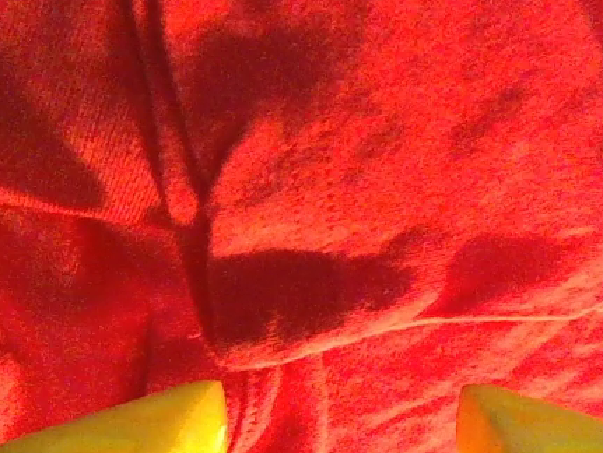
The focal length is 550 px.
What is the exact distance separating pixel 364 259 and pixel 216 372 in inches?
1.56

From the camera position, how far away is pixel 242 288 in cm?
10.9

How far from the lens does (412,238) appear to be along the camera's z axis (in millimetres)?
110

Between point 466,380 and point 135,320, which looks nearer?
point 135,320

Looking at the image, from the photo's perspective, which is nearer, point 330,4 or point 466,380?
point 330,4

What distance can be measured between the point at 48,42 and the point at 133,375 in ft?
0.23

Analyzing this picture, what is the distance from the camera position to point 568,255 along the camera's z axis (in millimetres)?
115

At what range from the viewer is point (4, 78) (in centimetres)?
9.2

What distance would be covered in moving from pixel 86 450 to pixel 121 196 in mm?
44

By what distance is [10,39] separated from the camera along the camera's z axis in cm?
9.1

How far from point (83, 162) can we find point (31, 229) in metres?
0.02

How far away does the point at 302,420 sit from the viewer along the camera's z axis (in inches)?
5.14

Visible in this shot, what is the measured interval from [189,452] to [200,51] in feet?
0.21

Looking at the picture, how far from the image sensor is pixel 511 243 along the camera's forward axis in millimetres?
115

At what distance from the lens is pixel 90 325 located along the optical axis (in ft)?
0.38

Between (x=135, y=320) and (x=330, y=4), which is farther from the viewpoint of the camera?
(x=135, y=320)

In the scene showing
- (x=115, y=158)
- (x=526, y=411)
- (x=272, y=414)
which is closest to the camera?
(x=526, y=411)

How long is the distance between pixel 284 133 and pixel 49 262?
0.170 ft

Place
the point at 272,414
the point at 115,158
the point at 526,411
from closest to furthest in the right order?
the point at 526,411 < the point at 115,158 < the point at 272,414

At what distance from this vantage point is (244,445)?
0.415 ft

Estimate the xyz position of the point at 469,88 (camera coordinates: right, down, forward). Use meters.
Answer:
(0.033, -0.027, 0.104)

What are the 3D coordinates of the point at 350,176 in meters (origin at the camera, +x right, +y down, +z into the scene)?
(0.009, -0.009, 0.104)

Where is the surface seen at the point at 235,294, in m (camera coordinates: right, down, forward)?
(-0.013, 0.013, 0.109)
